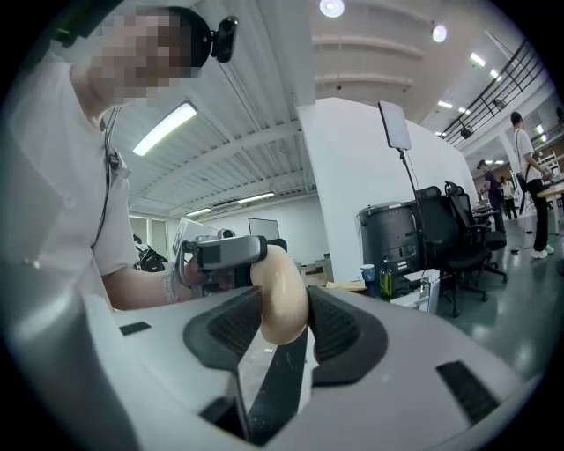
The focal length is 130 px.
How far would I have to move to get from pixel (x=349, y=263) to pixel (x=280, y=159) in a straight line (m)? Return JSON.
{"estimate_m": 2.54}
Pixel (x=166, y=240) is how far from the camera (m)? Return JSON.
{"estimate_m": 3.93}
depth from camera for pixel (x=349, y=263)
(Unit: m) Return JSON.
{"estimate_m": 1.10}
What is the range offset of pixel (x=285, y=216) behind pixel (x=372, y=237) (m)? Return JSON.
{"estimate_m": 3.39}
